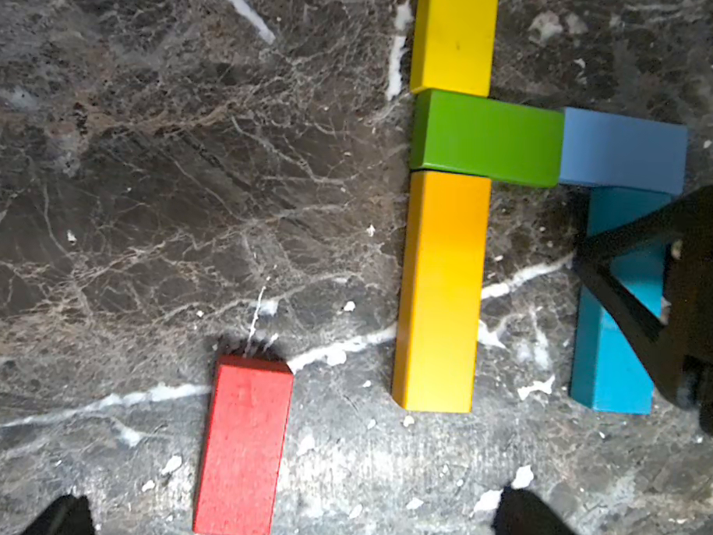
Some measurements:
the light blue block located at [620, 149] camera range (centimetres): 22
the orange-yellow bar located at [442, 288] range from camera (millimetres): 212
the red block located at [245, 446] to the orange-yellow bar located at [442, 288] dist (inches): 4
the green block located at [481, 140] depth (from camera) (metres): 0.21
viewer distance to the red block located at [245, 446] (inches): 8
